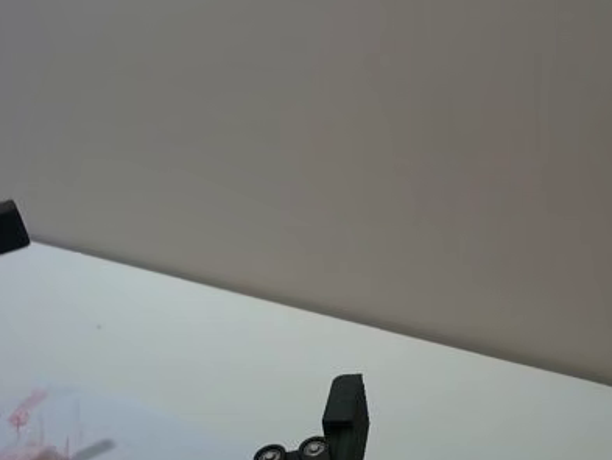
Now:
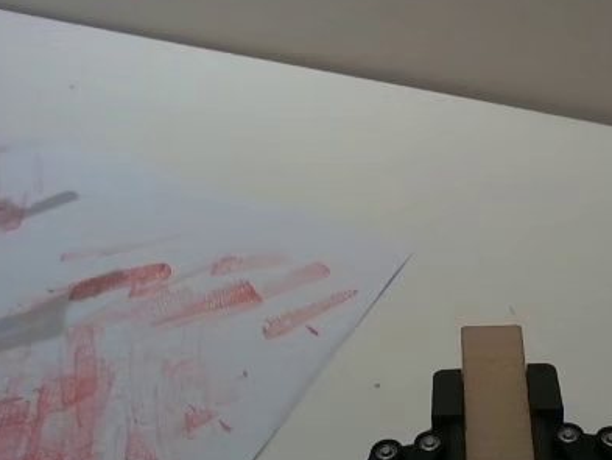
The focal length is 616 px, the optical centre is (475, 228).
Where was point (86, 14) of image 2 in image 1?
[108, 251]
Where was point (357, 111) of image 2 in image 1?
[351, 357]
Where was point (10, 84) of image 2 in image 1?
[42, 324]
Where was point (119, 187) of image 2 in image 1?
[150, 435]
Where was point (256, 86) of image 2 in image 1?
[263, 330]
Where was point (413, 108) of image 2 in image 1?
[398, 354]
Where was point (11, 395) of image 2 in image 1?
out of view
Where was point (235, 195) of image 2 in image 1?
[253, 443]
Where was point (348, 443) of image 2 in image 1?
out of view
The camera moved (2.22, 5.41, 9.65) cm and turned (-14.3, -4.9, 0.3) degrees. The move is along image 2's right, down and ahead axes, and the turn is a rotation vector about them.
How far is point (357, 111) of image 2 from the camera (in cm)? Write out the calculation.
Match in image 1: (351, 357)
Lens distortion: small
Corrected for the turn = (351, 357) rotated by (14.3, 4.9, -0.3) degrees = (407, 201)
Parallax in y = 201 - 111 = 90 px
Pixels from centre = 201 - 228 = -27 px
Depth = (focal length * move down - pixels from centre * move ahead) / parallax = (616 * 5.41 - (-27) * 9.65) / 90 = (3332.56 - (-260.55)) / 90 = 3593.11 / 90 = 39.9 cm
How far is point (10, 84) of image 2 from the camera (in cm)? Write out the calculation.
Match in image 1: (42, 324)
Lens distortion: too large to triangulate
Depth ~ 43.4 cm
